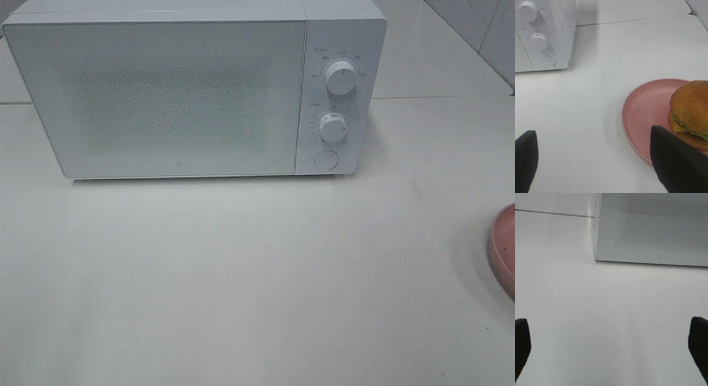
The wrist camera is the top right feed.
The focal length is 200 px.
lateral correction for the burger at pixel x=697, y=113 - Right.
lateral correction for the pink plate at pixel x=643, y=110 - 11.5 centimetres to the right.
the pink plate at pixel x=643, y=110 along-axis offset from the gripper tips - 27.4 centimetres.
